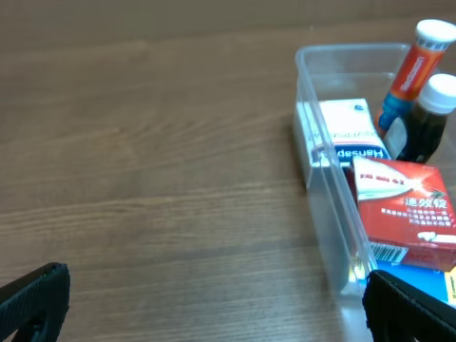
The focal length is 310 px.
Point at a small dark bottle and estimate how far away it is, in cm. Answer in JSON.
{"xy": [411, 139], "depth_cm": 28.0}
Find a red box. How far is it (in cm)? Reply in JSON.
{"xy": [416, 236], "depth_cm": 22.1}
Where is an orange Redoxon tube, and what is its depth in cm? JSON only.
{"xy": [437, 32], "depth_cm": 26.3}
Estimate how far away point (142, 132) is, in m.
0.403
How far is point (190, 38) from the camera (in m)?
0.570
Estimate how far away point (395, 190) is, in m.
0.248
